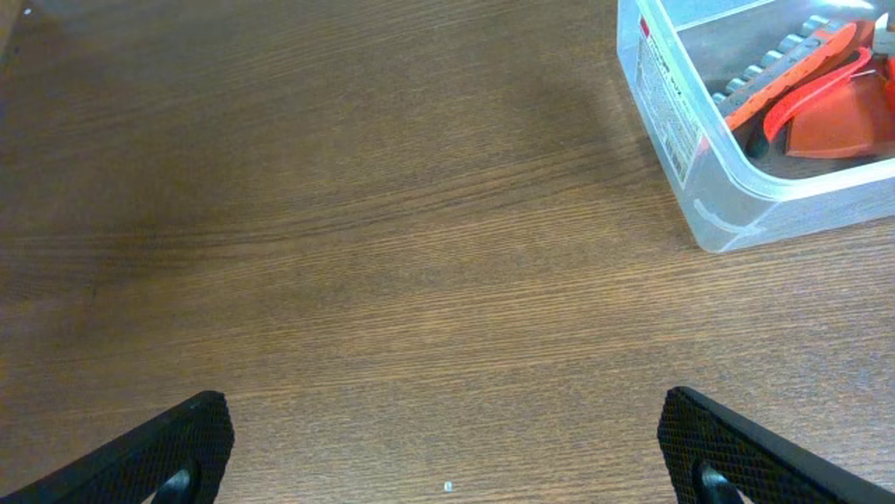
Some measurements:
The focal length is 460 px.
pre-approach TCP alignment for the container seen at (722, 196): right 12.3 cm; up 0.6 cm
the container seen at (722, 196) camera range: 20.2 cm
